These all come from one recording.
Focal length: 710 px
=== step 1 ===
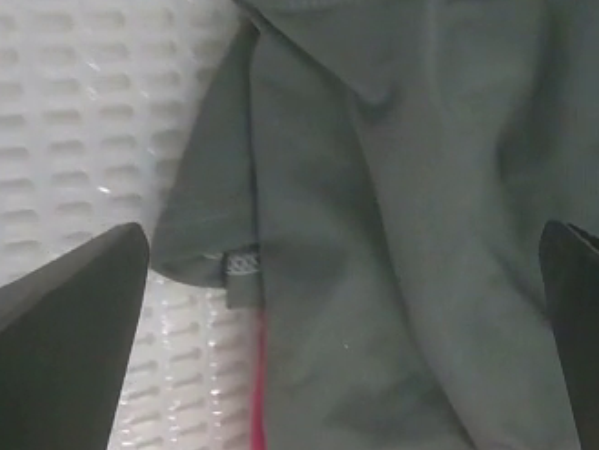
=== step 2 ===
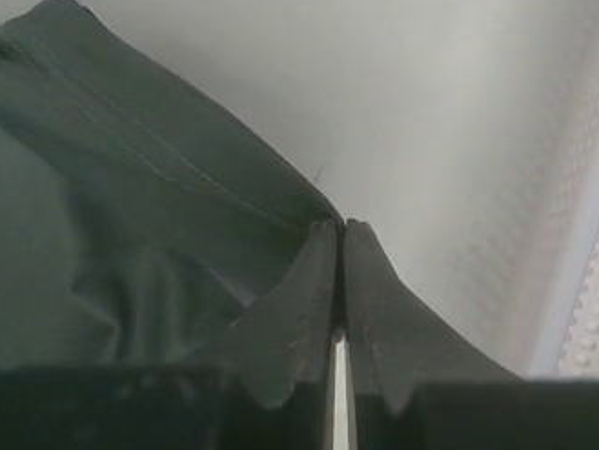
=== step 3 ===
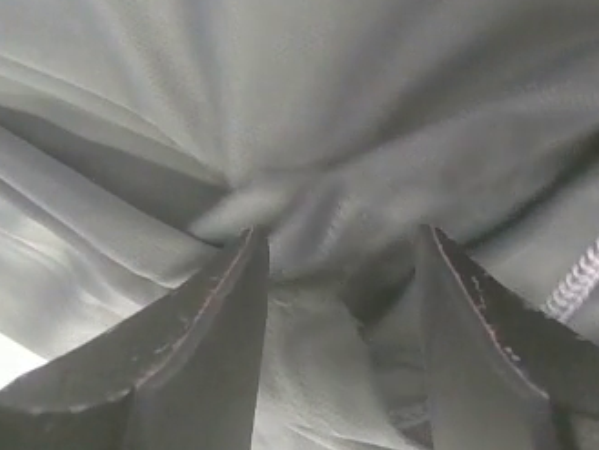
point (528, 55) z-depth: 14.0 cm
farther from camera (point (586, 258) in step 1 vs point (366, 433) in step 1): point (366, 433) in step 1
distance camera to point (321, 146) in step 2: 37.0 cm
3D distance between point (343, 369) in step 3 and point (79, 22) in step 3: 11.2 cm
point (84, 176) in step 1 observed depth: 22.5 cm
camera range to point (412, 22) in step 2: 37.7 cm
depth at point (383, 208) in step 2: 37.4 cm
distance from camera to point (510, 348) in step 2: 36.4 cm
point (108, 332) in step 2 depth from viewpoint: 32.9 cm
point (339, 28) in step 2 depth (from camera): 37.2 cm
